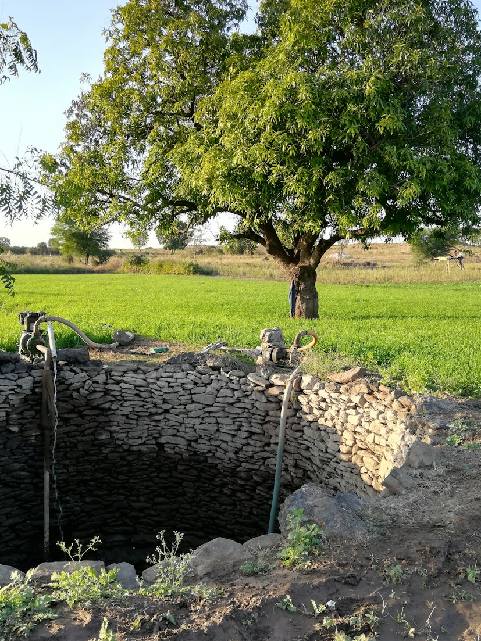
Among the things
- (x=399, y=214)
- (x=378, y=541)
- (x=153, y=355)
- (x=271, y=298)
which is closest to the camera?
(x=378, y=541)

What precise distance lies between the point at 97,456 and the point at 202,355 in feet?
7.18

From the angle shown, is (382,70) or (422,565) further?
(382,70)

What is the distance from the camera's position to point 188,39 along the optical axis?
10983 millimetres

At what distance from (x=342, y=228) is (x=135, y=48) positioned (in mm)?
6255

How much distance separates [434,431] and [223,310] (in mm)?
8448

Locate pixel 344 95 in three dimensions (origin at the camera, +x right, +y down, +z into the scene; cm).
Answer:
(166, -360, 821)

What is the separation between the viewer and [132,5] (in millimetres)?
11277

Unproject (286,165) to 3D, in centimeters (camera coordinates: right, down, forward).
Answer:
(78, -263, 872)

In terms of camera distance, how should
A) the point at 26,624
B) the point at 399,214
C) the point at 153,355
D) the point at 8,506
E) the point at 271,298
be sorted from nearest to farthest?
the point at 26,624 → the point at 8,506 → the point at 153,355 → the point at 399,214 → the point at 271,298

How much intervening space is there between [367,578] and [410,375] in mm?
3865

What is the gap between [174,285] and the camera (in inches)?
897

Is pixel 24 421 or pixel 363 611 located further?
pixel 24 421

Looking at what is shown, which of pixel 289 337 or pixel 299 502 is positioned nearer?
pixel 299 502

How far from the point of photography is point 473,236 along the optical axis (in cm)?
1119

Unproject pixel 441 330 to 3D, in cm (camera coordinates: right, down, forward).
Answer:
(376, 19, 943)

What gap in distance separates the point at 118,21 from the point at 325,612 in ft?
41.9

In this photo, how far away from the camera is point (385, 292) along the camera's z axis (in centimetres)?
1910

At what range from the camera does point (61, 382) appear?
7286 millimetres

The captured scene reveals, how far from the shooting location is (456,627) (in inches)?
90.7

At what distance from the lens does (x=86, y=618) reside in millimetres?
2450

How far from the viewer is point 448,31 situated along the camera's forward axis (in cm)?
930

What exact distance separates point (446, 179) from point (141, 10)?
24.9ft
